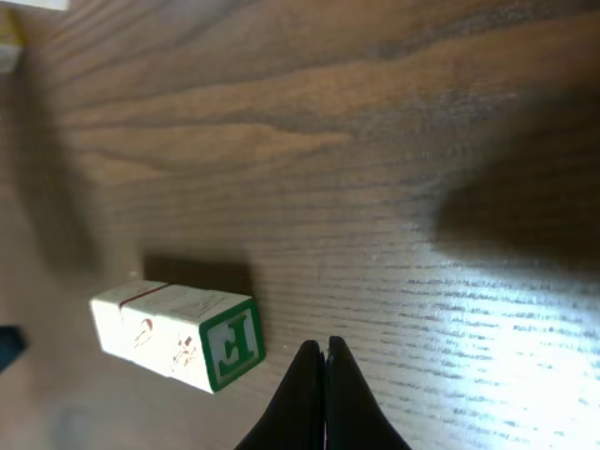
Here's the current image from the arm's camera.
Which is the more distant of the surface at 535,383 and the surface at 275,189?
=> It's the surface at 275,189.
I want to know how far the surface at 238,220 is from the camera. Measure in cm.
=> Around 17.1 cm.
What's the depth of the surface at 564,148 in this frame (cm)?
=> Its depth is about 9.1 cm.
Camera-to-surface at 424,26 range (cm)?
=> Approximately 10.5 cm.
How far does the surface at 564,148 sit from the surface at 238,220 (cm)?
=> Around 11.9 cm.
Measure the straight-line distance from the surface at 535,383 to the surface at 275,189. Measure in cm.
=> Around 10.3 cm.
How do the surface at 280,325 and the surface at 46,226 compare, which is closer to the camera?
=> The surface at 280,325 is the nearer one.
